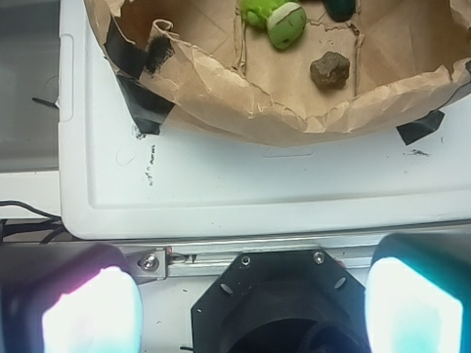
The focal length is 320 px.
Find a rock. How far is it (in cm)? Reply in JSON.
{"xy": [331, 69], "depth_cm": 27.0}
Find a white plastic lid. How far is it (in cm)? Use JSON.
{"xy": [285, 184], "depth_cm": 29.0}
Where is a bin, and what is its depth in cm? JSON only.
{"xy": [266, 113], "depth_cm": 15.2}
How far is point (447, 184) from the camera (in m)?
0.28
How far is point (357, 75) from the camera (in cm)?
28.8
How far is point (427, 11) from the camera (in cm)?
27.9
